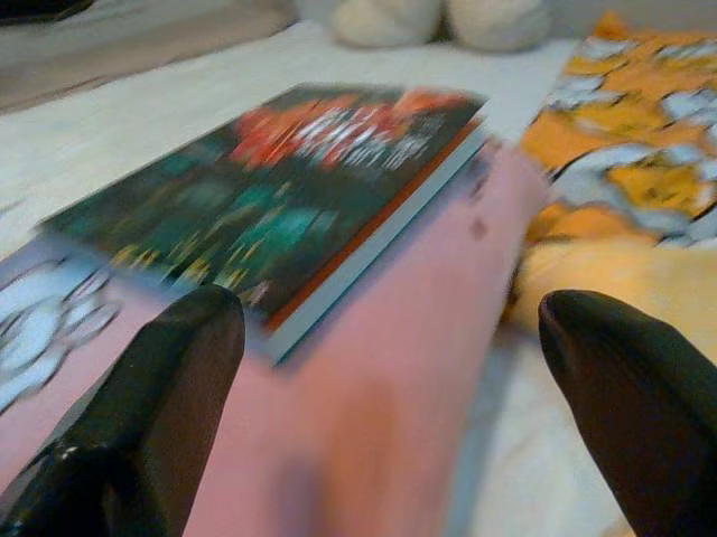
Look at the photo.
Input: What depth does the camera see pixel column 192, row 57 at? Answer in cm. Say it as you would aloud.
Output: One hundred one centimetres.
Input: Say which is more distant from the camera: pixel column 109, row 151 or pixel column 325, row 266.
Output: Pixel column 109, row 151.
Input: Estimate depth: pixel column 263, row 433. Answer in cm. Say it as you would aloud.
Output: Fourteen centimetres.
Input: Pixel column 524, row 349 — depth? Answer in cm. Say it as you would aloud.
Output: Twenty-nine centimetres.
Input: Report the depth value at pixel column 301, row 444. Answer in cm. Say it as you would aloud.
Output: Fourteen centimetres.
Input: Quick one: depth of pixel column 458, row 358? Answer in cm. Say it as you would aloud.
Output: Nineteen centimetres.
